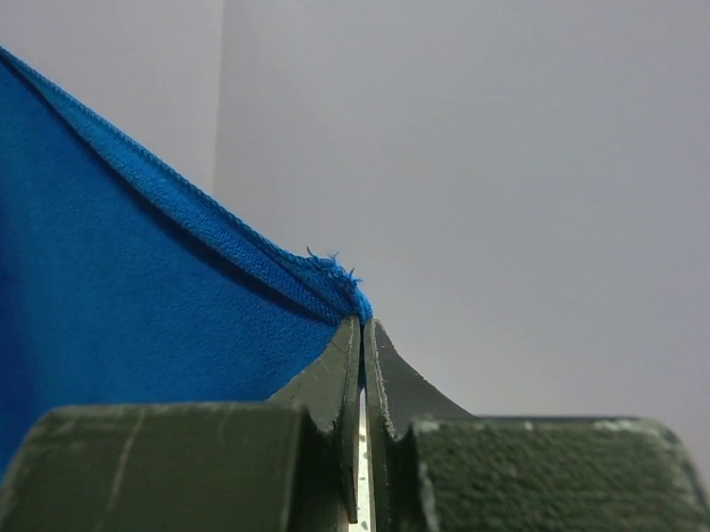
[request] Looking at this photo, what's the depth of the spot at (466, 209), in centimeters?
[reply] Roughly 67.5 centimeters from the viewpoint.
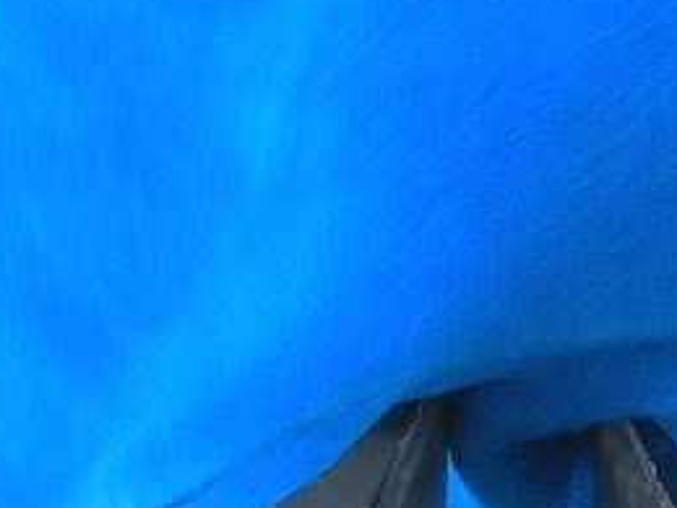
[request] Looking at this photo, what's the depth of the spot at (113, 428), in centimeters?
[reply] Roughly 16.8 centimeters from the viewpoint.
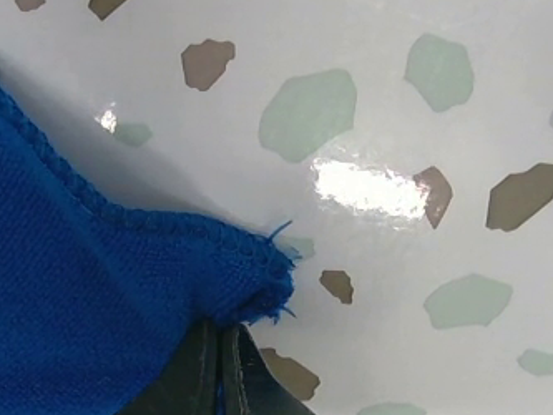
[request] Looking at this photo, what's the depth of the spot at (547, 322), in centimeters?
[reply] Roughly 15.5 centimeters from the viewpoint.
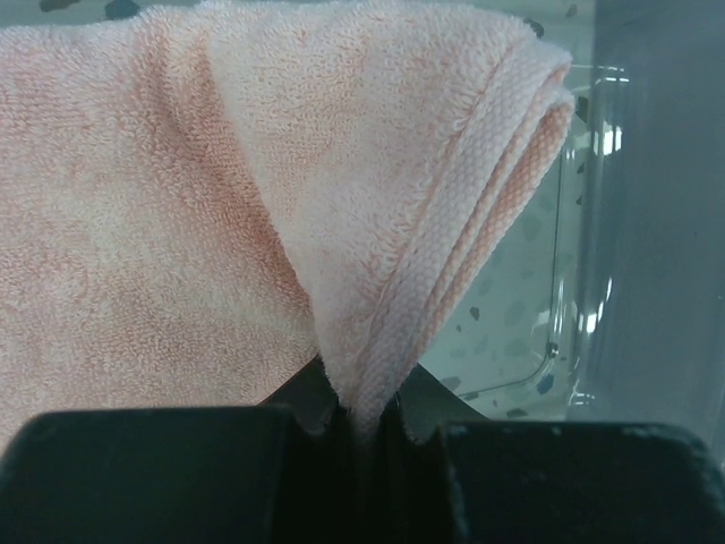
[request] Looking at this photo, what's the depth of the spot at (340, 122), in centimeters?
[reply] Roughly 10.6 centimeters from the viewpoint.
